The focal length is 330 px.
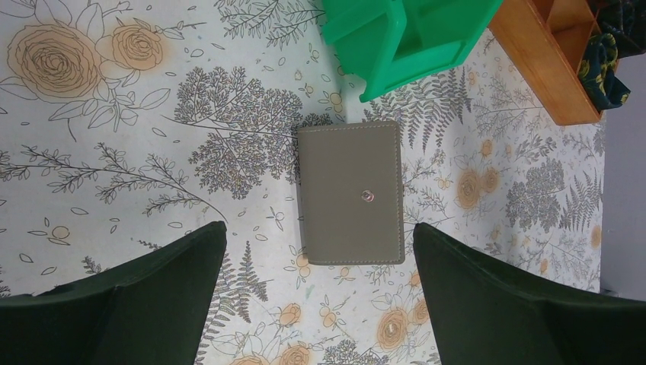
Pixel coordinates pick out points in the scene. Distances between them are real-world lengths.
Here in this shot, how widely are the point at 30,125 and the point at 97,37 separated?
60mm

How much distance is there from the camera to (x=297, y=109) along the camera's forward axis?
0.251 meters

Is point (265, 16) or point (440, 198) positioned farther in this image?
point (440, 198)

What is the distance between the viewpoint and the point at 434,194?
0.337 metres

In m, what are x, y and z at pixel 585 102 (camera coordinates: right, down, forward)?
(0.323, -0.104, 0.401)

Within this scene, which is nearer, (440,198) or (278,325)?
(278,325)

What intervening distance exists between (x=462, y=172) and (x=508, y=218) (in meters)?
0.114

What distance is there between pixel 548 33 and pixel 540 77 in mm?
68

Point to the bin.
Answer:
(397, 46)

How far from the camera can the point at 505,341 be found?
75 millimetres

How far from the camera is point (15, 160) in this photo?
16.9 centimetres

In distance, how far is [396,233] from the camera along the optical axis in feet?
0.779

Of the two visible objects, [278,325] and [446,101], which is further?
[446,101]

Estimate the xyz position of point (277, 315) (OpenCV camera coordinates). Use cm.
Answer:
(-3.6, 10.0, 25.2)

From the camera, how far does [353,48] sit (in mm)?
243

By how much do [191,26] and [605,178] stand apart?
70.9 centimetres

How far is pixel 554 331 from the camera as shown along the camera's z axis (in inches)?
2.33

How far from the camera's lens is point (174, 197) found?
0.210 m
